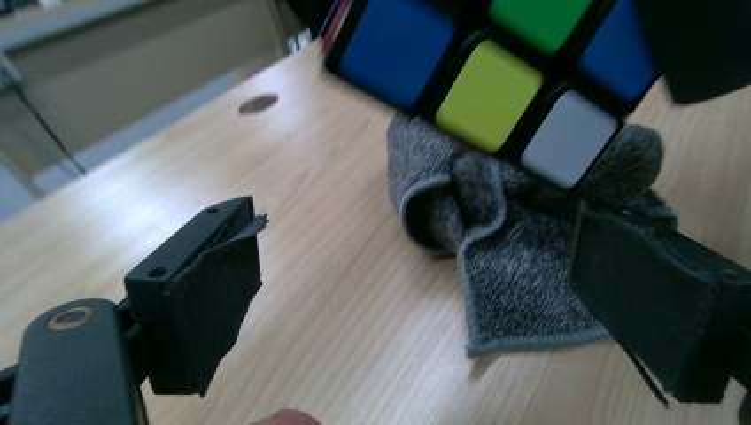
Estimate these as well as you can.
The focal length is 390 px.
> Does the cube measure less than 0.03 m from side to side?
yes
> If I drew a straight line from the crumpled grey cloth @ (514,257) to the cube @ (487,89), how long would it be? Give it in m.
Best guess: 0.111 m.
